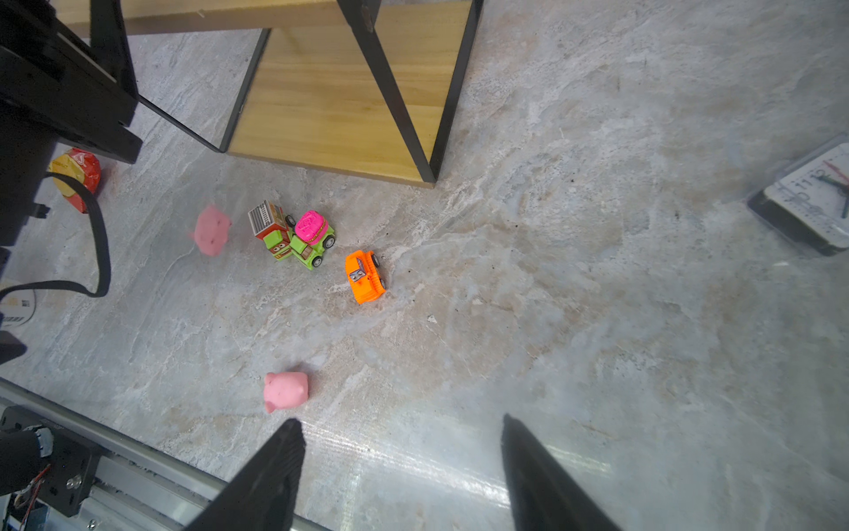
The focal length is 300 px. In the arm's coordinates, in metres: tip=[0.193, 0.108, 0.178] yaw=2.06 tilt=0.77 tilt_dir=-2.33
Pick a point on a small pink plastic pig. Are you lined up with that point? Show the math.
Small pink plastic pig: pixel (287, 393)
Where the gripper would land if lowered straight down: (458, 380)
Gap right in the picture ≈ -0.151 m
Gap up in the picture ≈ -0.010 m
Picture right, in the arm's axes = (cos(yaw), sin(yaw)) = (cos(2.06), sin(2.06)) = (-0.470, 0.883)
Picture up, in the arm's axes = (-sin(yaw), cos(yaw)) = (-0.883, -0.470)
Move = gap right × picture right + gap up × picture up = -0.151 × (-0.470, 0.883) + (-0.010) × (-0.883, -0.470) = (0.080, -0.129) m
Goal = tip + move = (0.193, 0.108) + (0.080, -0.129) = (0.273, -0.021) m
Distance to move = √(0.080² + (-0.129)²) = 0.152 m
Lined up (within 0.02 m)? 0.152 ≥ 0.02, so no
